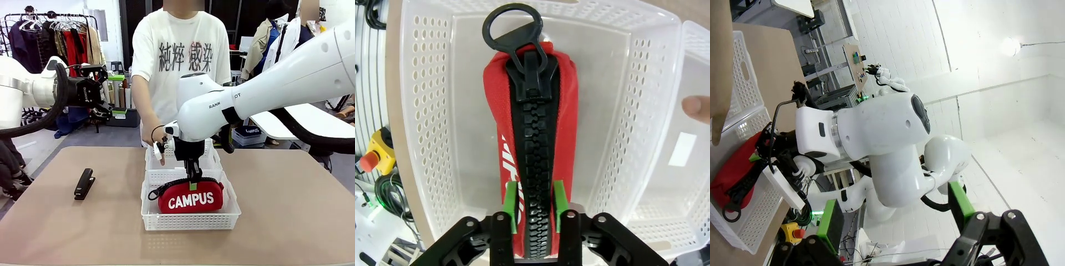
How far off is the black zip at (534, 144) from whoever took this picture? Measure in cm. Roughly 10.7 cm.
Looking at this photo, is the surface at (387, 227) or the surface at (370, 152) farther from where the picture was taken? The surface at (387, 227).
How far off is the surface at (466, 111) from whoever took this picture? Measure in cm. Roughly 21.7 cm.
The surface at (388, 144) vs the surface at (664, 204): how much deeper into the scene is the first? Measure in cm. Roughly 10.0 cm.
